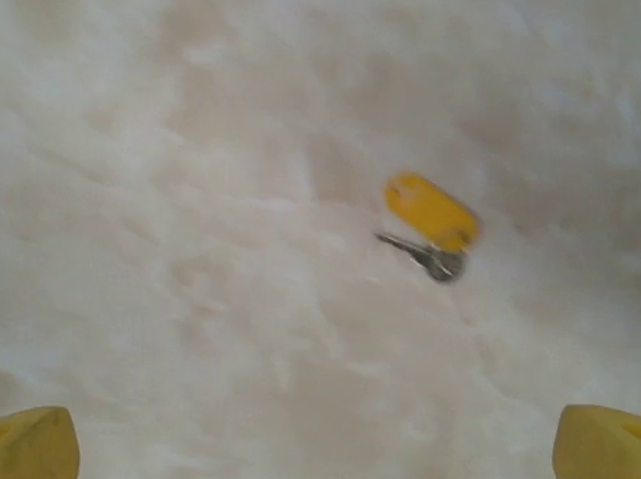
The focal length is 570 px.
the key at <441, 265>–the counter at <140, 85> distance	18.5 cm
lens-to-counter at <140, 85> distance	30.3 cm
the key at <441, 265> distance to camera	26.4 cm
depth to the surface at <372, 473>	24.4 cm
